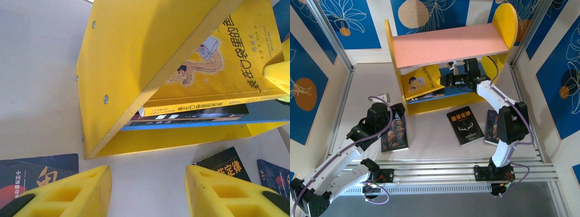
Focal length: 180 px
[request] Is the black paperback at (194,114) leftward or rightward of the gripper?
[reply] right
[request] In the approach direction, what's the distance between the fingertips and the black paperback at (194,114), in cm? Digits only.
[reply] 12.8
